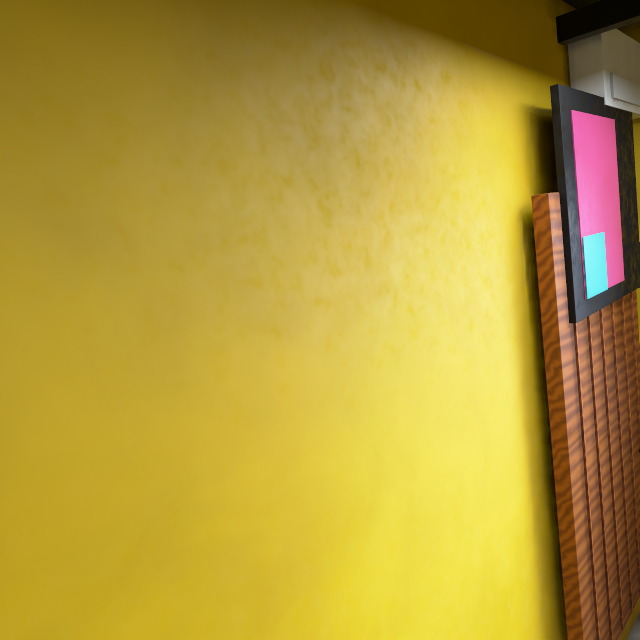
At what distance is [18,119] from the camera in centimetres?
78.5

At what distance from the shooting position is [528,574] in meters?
2.026

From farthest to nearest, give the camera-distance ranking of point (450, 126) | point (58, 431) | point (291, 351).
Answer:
point (450, 126)
point (291, 351)
point (58, 431)

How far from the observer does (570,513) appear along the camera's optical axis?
2062mm

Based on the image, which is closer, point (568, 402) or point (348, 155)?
point (348, 155)

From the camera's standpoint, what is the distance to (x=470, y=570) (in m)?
1.716

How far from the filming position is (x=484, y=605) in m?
1.780

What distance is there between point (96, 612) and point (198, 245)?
24.11 inches

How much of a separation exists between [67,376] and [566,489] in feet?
6.061

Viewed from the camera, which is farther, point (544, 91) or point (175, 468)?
point (544, 91)

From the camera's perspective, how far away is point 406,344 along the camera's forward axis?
147.3 cm

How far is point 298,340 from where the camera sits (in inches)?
46.59

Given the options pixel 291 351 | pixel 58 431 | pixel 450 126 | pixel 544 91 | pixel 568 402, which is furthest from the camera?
pixel 544 91

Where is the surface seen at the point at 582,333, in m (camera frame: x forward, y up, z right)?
(2.134, -0.051, 0.999)

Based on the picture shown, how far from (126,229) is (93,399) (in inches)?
10.75

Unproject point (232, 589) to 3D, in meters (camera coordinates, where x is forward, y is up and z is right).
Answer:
(1.053, -0.506, -0.164)

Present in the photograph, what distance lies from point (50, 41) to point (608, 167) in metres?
2.156

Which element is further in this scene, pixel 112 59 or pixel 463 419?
pixel 463 419

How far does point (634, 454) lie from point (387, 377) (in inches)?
73.50

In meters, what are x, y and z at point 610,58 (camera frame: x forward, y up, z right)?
(2.311, 1.077, 1.196)

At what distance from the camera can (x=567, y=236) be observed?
1979 millimetres

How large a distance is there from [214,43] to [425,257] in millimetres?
780

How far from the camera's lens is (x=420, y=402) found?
1.520 m
